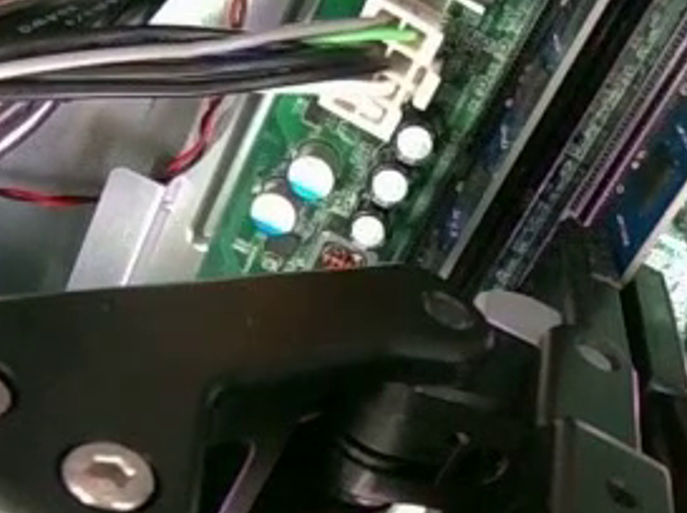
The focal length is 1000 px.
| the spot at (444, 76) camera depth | 168 mm |
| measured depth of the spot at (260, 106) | 179 mm |
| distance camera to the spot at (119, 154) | 202 mm |
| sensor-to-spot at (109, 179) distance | 194 mm |
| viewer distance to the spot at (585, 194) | 172 mm |
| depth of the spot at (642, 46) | 161 mm |
